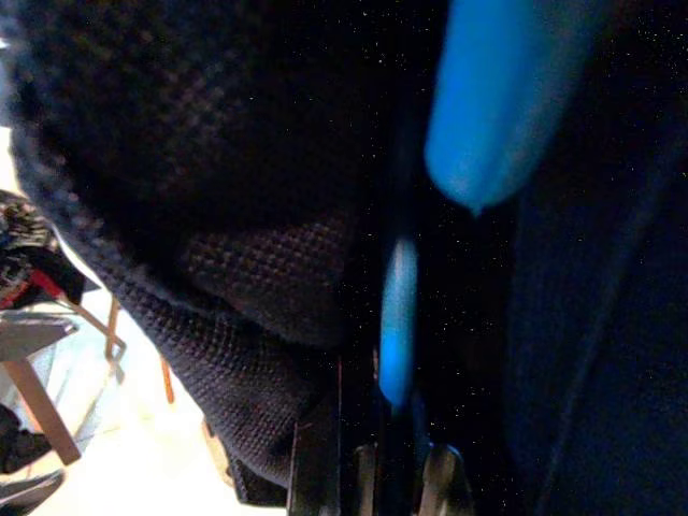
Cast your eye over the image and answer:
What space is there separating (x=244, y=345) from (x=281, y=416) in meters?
0.017

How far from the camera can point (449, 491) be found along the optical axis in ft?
0.195

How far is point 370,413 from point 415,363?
0.034ft

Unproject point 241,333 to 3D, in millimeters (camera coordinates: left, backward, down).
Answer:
(16, -68, 13)

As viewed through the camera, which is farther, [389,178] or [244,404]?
[244,404]

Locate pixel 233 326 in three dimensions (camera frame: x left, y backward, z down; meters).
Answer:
(0.017, -0.066, 0.011)

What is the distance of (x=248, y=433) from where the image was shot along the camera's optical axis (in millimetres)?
81

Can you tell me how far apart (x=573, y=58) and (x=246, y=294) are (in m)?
0.048

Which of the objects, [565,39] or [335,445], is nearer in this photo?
[565,39]

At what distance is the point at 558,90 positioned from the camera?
1.97 inches

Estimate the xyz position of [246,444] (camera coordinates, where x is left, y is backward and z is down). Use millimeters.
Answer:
(18, -82, 37)

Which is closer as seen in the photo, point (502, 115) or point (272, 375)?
point (502, 115)

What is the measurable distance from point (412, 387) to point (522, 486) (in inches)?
0.92

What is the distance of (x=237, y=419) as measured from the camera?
0.079 metres

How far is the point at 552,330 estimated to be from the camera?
6.1cm

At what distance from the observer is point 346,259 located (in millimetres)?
60

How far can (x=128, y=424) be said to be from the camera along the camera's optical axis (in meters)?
0.931

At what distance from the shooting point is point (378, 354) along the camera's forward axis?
2.66 inches

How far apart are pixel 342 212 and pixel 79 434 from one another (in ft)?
3.588

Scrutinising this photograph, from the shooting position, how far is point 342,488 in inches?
2.51

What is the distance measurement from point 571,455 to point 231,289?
5.5cm
